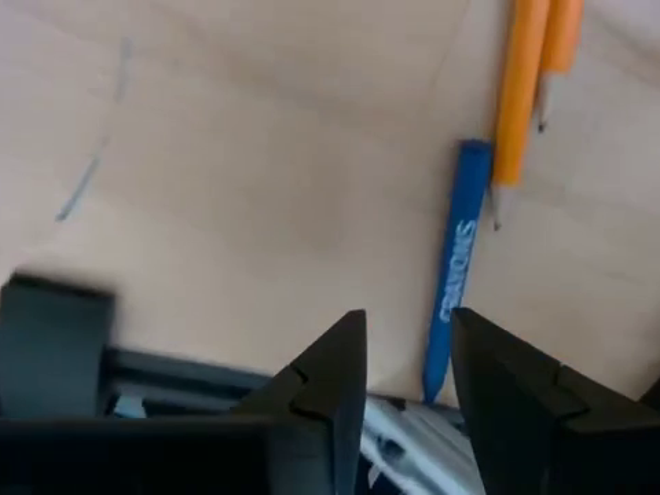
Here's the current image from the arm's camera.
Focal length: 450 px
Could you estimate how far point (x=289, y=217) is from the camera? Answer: 11.6 centimeters
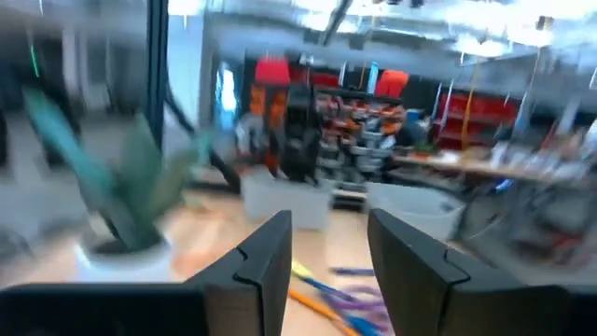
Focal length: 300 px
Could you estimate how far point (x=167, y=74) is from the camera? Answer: 70.1 centimeters
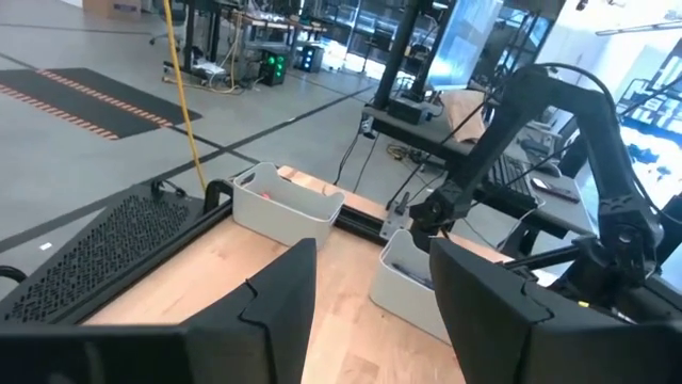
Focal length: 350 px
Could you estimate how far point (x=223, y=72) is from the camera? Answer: 421.7 centimeters
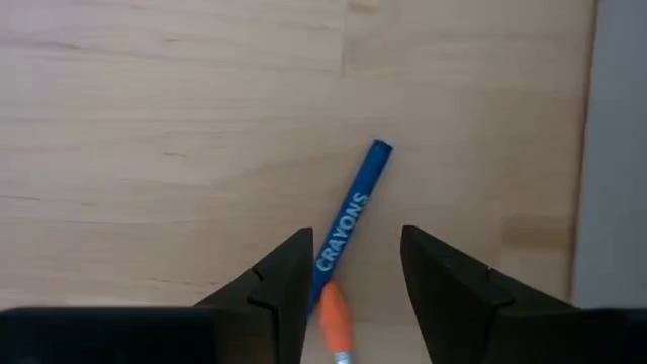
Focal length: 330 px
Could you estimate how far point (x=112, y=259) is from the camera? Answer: 12.7 centimeters
